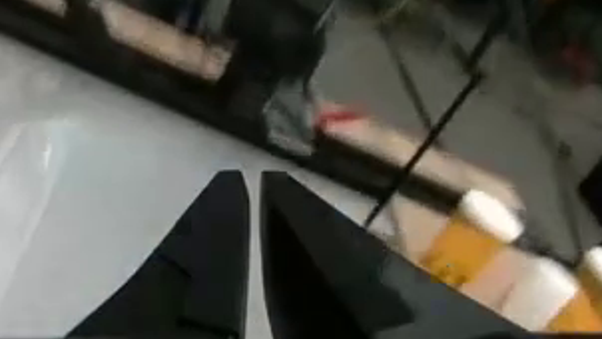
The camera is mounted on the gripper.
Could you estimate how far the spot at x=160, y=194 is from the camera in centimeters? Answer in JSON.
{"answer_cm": 49.4}
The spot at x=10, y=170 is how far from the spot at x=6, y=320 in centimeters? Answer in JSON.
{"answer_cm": 12.4}
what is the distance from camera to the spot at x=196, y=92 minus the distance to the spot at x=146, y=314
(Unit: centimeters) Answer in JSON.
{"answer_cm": 55.1}
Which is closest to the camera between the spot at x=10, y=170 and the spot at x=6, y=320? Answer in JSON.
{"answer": "spot at x=6, y=320"}
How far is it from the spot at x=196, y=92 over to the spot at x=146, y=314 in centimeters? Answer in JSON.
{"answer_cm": 56.4}
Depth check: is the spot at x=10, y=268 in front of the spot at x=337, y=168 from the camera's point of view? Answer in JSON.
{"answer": true}
